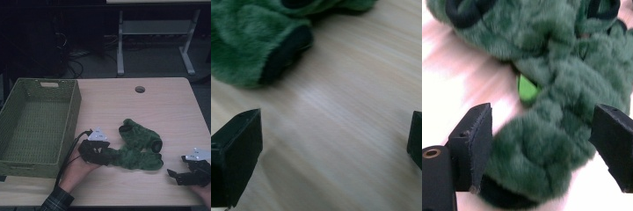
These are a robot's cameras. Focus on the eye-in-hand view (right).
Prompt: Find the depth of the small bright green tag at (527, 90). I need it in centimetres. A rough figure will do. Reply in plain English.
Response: Looking through the camera, the small bright green tag at (527, 90) is about 16 centimetres away.

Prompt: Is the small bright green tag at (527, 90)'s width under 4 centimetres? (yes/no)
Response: yes

